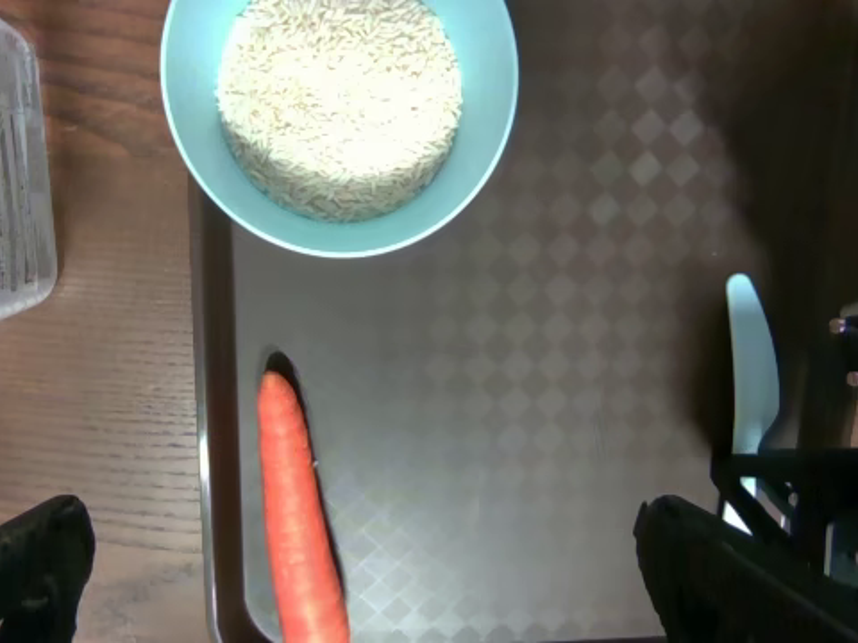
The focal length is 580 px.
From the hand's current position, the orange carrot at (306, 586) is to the left.
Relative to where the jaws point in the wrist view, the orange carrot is 14 centimeters down.
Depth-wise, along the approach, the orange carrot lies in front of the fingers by 10 centimeters.
